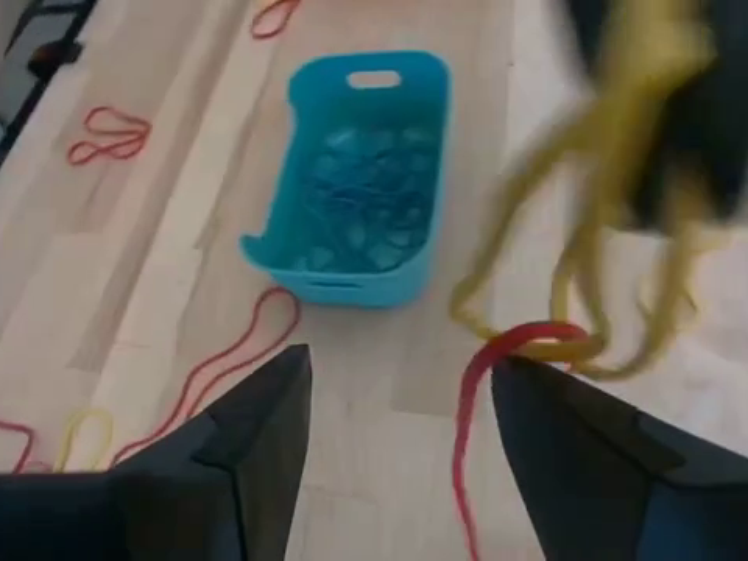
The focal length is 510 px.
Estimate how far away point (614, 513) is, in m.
0.065
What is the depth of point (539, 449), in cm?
8.4
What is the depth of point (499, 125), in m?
0.342
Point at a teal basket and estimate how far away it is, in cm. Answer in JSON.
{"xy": [343, 248], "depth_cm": 31.8}
